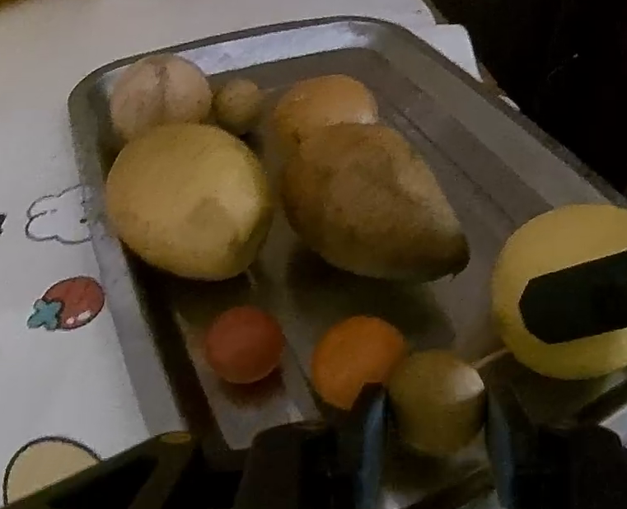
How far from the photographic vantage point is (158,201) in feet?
0.633

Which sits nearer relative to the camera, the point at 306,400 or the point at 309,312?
the point at 306,400

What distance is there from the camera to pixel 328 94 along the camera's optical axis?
248 mm

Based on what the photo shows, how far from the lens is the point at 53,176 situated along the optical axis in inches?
10.47

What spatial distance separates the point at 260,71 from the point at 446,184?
13.6 cm

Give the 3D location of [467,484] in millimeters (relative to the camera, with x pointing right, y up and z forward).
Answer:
(40, -63, 155)

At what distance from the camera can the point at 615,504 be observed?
2.74 inches

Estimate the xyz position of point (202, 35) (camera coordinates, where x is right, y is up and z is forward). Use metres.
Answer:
(-0.077, 0.142, 0.381)

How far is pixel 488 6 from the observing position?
0.863 metres

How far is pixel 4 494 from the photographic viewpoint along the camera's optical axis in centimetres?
15.6

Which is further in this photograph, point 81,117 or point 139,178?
point 81,117

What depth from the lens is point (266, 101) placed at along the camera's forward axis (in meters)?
0.309

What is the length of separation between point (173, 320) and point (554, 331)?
0.124 meters

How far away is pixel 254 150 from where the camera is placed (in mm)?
279

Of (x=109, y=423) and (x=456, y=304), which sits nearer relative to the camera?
(x=109, y=423)

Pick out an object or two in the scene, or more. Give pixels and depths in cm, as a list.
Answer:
- small green-brown fruit (437, 397): 14.0 cm
- round yellow-green fruit (190, 199): 19.1 cm
- orange fruit (357, 356): 17.1 cm
- metal tray (539, 158): 26.3 cm
- large brownish mango (370, 203): 19.1 cm

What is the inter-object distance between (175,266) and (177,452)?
11.0 cm

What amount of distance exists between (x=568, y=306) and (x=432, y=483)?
0.063m
